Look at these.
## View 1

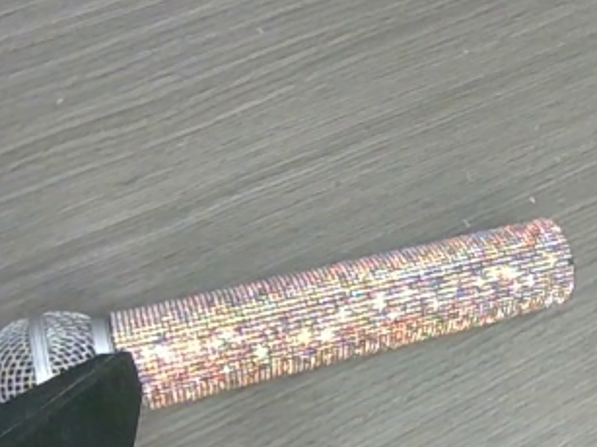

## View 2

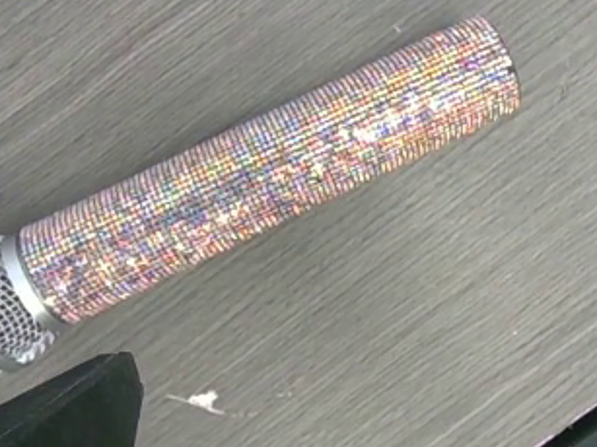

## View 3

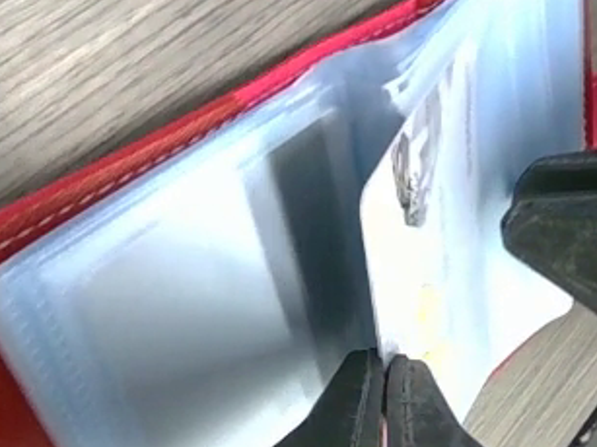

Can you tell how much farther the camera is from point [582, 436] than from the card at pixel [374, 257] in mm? 142 mm
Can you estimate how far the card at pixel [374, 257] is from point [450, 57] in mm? 43 mm
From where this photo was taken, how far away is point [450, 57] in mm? 155 mm
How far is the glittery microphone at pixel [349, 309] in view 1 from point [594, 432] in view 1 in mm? 130 mm
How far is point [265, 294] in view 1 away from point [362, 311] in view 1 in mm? 37 mm
